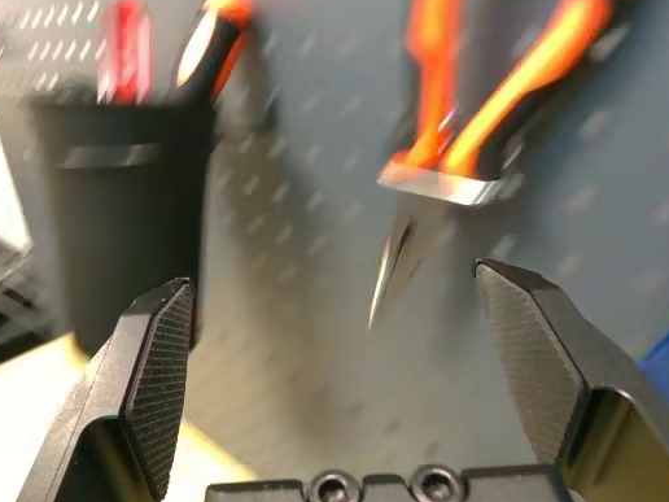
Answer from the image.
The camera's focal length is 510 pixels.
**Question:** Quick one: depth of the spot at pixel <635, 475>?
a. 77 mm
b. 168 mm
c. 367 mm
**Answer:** a.

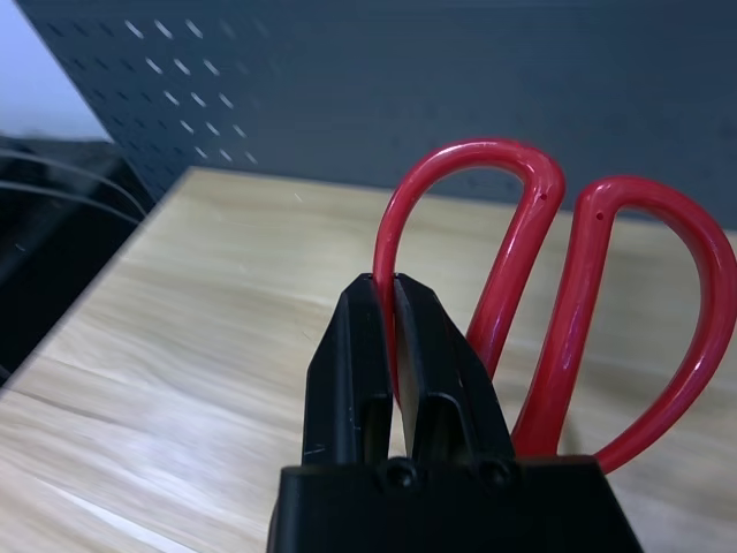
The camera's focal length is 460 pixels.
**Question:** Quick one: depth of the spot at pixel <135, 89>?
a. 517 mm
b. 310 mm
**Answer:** b.

